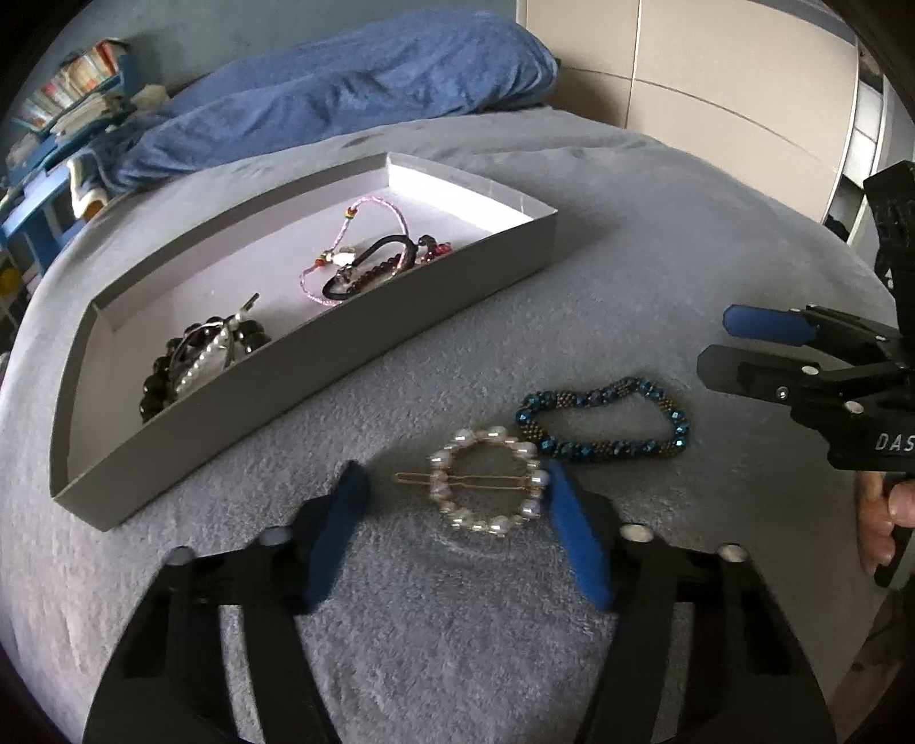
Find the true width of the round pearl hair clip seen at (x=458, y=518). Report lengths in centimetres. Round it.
~4 centimetres
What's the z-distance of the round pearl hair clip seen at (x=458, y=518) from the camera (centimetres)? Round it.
~10 centimetres
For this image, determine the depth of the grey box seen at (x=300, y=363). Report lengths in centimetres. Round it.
~12 centimetres
